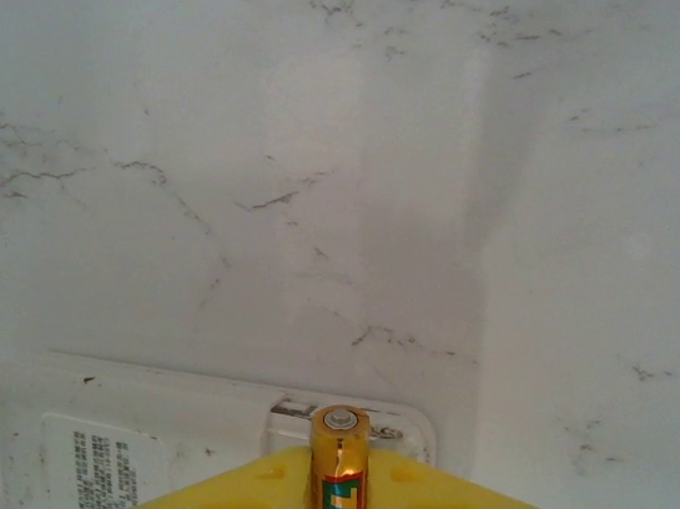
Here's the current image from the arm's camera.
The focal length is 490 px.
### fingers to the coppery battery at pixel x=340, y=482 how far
1.0 centimeters.

